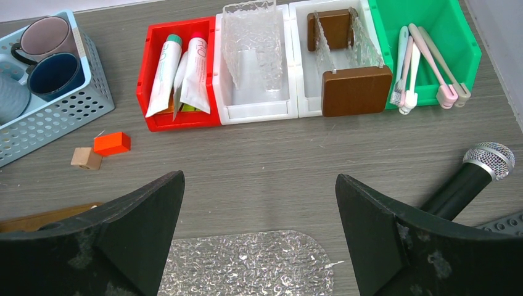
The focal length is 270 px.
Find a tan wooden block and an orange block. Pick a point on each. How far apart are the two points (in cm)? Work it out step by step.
Tan wooden block: pixel (86, 158), depth ~ 43.0 cm
Orange block: pixel (111, 143), depth ~ 43.8 cm
Gap across the image ~ 4.5 cm
Depth gap = 43.8 - 43.0 = 0.8 cm
Straight-line distance = sqrt(gap across the image**2 + depth gap**2) = sqrt(4.5**2 + 0.8**2) = 4.6 cm
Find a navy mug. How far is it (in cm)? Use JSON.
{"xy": [54, 74], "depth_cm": 46.3}
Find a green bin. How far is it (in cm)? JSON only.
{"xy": [457, 37], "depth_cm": 37.4}
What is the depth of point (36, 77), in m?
0.44
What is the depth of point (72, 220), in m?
0.08
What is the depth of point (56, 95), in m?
0.42
